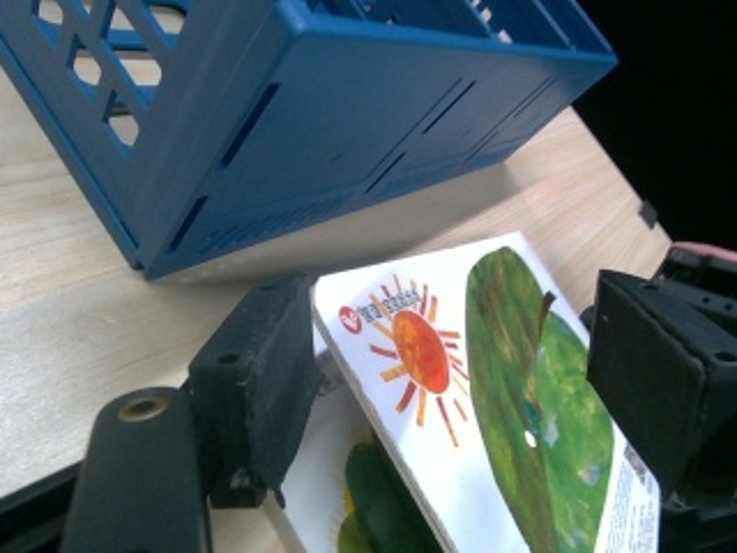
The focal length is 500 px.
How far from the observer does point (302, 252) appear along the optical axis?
0.183 meters

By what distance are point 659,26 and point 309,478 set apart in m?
0.591

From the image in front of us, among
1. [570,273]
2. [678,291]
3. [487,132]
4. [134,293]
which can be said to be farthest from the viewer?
[570,273]

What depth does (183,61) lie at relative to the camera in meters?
0.102

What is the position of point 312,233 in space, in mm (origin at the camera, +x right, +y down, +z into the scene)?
(-21, -16, 190)

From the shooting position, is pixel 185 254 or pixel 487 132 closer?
pixel 185 254

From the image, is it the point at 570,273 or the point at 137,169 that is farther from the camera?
the point at 570,273

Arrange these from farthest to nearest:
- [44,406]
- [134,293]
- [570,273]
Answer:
[570,273], [134,293], [44,406]

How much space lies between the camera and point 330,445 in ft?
0.484

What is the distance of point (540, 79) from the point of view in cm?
19.7

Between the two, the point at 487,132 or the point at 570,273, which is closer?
the point at 487,132

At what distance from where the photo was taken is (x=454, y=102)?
162 millimetres

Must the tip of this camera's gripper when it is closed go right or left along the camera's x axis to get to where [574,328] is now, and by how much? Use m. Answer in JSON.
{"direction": "right", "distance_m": 0.077}

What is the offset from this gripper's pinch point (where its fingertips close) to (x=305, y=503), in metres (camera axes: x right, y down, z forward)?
(-0.035, 0.054, 0.025)

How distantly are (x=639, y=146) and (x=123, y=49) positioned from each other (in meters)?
0.551

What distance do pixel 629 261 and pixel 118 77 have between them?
378mm

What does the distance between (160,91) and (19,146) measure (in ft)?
0.191

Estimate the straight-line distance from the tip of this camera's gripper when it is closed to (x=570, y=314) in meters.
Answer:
0.141

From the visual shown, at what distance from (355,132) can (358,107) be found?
0.048 feet

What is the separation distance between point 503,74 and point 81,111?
12.6cm

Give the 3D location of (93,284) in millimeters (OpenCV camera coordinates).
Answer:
(-71, 2, 135)

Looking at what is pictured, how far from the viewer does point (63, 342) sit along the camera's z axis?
0.124 metres

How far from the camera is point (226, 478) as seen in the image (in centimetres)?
6.8

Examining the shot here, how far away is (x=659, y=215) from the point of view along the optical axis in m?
0.556

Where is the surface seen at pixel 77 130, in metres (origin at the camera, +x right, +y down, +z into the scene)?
(-0.078, -0.039, 0.140)

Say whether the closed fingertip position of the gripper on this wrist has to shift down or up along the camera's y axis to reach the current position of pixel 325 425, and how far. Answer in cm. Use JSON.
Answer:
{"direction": "down", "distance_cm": 3.6}

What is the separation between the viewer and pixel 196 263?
0.153 m
